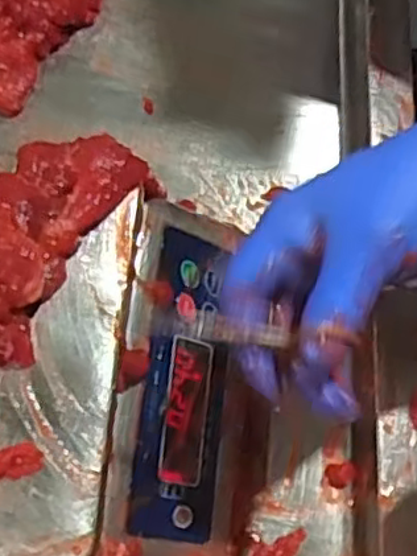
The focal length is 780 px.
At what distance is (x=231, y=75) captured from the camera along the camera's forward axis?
0.621 metres

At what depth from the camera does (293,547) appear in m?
0.498

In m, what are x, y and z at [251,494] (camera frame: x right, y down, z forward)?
(0.028, 0.141, 0.506)

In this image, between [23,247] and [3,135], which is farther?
[3,135]

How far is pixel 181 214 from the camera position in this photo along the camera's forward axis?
49.7 centimetres

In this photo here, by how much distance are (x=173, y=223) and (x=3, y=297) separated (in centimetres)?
13.1

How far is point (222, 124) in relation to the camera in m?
0.606

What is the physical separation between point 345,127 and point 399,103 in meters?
0.047

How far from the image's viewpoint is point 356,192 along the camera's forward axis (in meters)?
0.365

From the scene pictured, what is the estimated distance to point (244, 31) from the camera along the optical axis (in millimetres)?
630

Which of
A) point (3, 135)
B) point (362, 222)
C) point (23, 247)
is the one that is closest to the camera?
point (362, 222)

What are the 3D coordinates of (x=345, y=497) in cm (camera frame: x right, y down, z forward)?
(8.9, 14.4, 50.9)

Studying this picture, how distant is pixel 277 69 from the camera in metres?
0.622

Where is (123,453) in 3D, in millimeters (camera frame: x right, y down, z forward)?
(-48, 98, 432)

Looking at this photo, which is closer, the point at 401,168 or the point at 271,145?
the point at 401,168

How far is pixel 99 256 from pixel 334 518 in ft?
0.759

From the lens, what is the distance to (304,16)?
63.1cm

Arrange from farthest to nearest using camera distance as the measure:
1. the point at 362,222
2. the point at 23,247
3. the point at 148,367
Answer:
the point at 148,367
the point at 23,247
the point at 362,222

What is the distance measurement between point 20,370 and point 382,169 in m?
0.210

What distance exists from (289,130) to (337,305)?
296 mm

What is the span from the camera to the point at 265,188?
58.6cm

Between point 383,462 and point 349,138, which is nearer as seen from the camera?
point 383,462

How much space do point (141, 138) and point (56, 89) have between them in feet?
0.264
